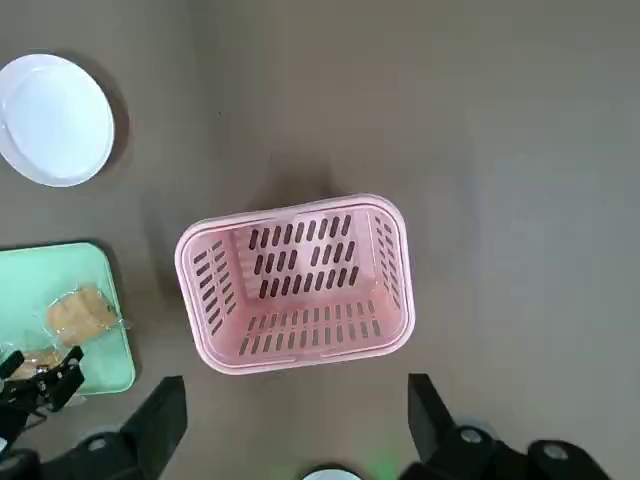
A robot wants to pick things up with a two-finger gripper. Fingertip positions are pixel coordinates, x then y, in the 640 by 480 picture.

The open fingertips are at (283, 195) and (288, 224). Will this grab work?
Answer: Yes

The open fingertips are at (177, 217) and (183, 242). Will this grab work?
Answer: No

